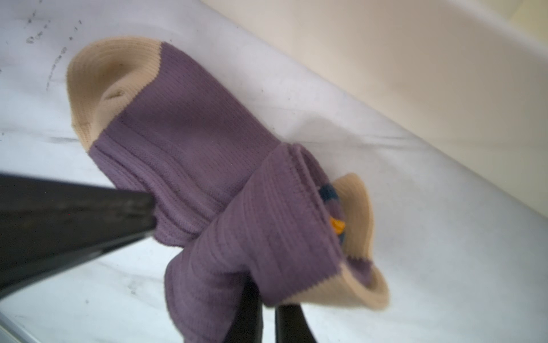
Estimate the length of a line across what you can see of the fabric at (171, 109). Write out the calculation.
Actual size ≈ 7.5 cm
Opposite edges: (107, 176), (207, 72)
Size in the image = √((207 − 107)² + (176 − 72)²) = 144 px
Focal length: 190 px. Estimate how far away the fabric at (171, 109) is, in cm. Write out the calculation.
Depth = focal length × actual size ÷ size in the image = 190 × 7.5 ÷ 144 = 9.9 cm
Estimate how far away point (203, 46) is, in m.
0.104
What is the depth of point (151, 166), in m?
0.104
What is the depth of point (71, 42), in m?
0.116
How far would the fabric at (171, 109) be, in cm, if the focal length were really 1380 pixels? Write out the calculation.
Depth = focal length × actual size ÷ size in the image = 1380 × 7.5 ÷ 144 = 71.9 cm
